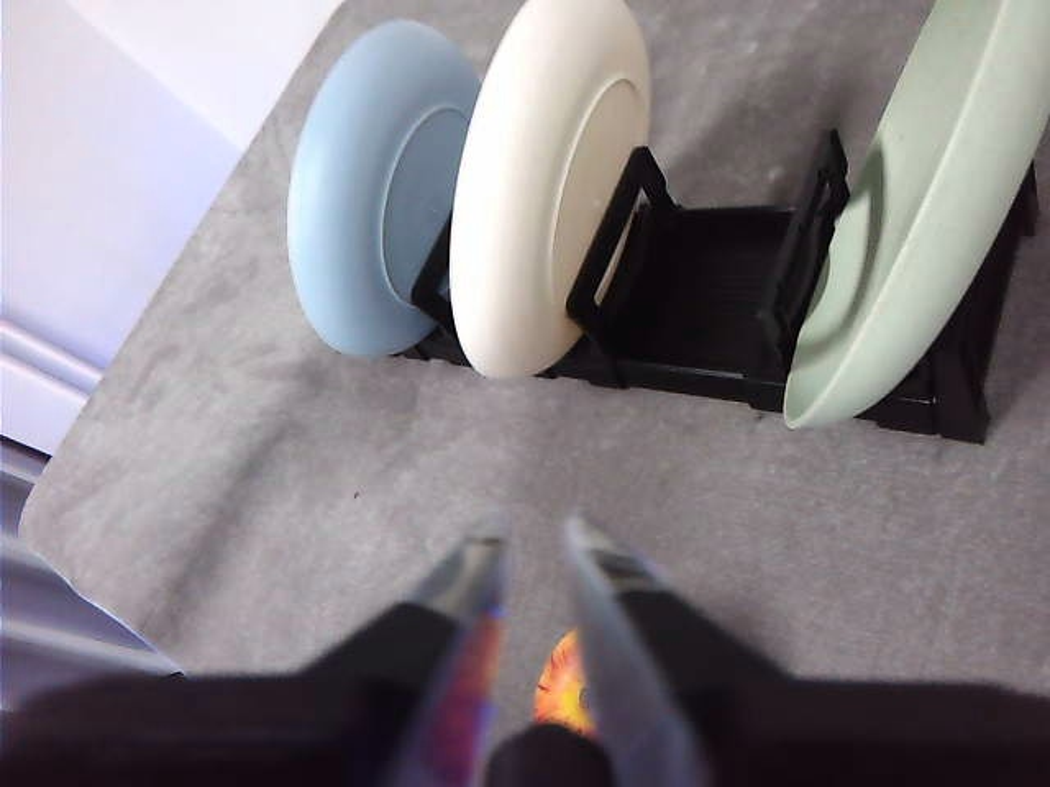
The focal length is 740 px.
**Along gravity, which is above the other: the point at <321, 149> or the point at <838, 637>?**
the point at <321, 149>

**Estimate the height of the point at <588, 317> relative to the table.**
5.6 cm

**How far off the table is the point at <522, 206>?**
15.0 cm

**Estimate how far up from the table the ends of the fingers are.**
21.9 cm

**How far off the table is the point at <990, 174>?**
15.2 cm

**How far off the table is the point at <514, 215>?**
15.1 cm

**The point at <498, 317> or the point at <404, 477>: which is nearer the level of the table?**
the point at <404, 477>

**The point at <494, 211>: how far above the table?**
15.9 cm

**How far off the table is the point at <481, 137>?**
18.0 cm

